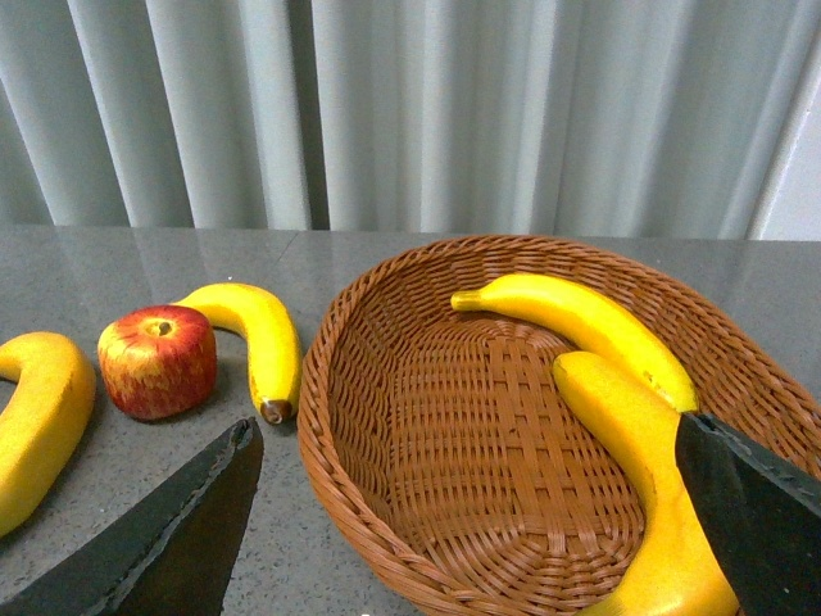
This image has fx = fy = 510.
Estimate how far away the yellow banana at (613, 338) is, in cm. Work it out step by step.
True span ≈ 15.7 cm
Edge pixels: (489, 283), (685, 371)
Span in the image = sqrt((685 - 489)^2 + (371 - 283)^2) = 215 px
Distance from the camera = focal length * true span / span in the image = 510 * 15.7 / 215 = 37.2 cm
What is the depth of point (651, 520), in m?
0.226
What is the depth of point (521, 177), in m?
0.620
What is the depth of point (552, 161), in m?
0.611
